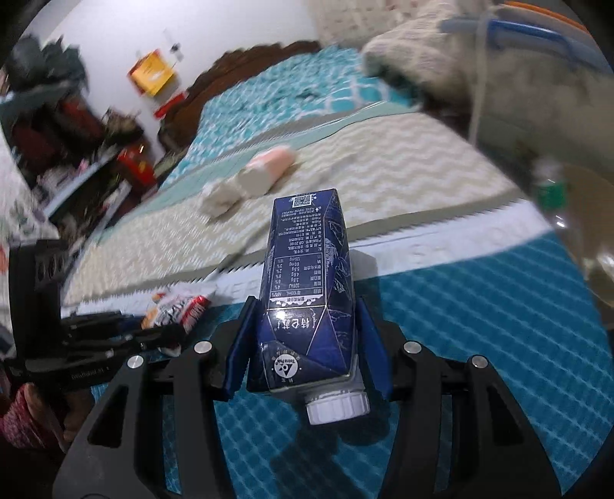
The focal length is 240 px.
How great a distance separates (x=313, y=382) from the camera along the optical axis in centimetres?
7.9

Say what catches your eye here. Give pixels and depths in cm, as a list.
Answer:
- dark blue milk carton (307, 276): 10.9 cm

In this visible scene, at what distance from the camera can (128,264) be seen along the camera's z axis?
0.384 meters

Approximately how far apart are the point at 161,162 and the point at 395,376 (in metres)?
2.368

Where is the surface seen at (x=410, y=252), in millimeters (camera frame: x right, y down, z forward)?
(79, 4, 168)

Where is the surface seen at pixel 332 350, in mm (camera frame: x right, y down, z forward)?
(10, 40, 86)

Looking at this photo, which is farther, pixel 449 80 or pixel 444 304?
pixel 449 80

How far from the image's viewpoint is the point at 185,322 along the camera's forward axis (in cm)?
17.2

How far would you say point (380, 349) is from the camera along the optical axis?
0.077 m

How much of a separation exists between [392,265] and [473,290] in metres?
0.064

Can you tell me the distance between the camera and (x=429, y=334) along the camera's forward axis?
12.1cm

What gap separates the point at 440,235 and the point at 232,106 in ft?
6.178

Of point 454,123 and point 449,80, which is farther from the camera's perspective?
point 454,123

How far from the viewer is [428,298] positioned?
137 mm

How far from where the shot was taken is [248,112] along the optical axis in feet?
4.205

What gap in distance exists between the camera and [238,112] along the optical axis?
137.4 cm

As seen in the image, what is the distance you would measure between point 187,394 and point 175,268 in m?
0.281

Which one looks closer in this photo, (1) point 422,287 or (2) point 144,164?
(1) point 422,287
